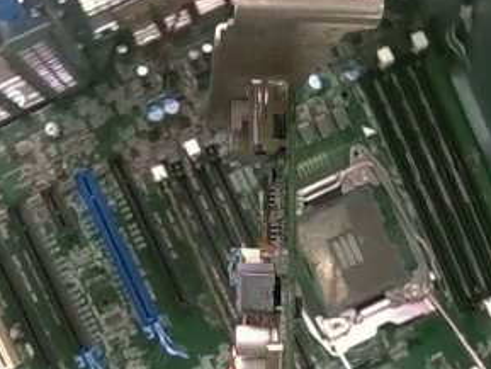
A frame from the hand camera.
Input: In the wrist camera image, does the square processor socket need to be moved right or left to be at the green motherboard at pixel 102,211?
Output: left
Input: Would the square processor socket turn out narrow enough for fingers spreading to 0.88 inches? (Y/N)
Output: N
